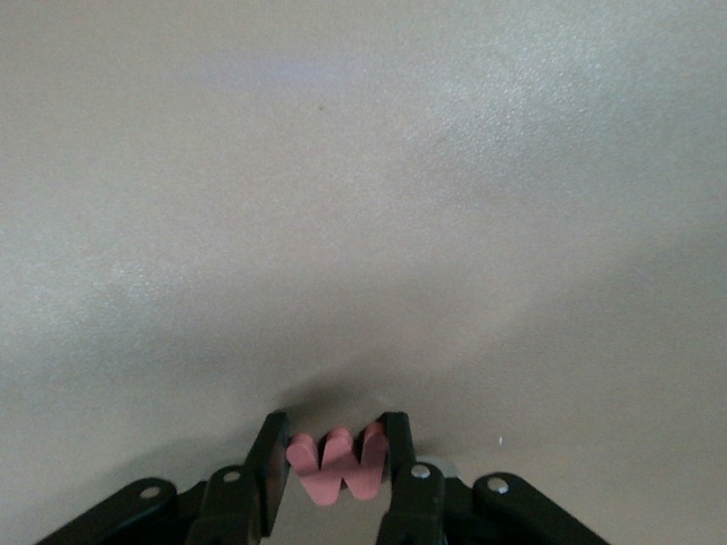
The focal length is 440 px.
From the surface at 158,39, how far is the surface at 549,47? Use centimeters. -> about 12.8 cm
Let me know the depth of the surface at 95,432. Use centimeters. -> about 15.6 cm
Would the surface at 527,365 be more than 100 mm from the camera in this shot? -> yes
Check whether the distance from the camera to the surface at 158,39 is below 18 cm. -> yes
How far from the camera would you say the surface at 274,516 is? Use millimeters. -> about 129 mm
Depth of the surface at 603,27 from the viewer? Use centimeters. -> about 14.1 cm
